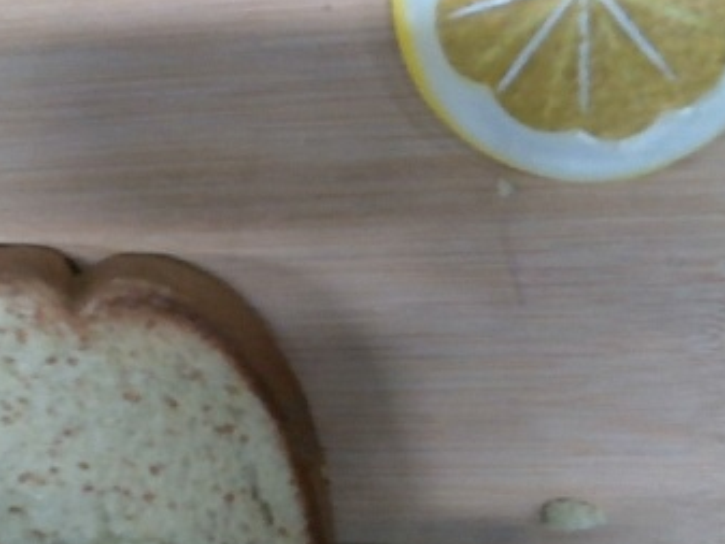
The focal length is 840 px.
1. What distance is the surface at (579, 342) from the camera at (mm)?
142 mm
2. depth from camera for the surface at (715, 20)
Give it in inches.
4.8 in
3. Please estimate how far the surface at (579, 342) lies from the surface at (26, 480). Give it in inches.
3.9 in
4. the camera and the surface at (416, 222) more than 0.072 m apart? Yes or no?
yes
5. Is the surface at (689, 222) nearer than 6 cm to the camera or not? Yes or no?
no
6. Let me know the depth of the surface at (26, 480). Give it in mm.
141 mm
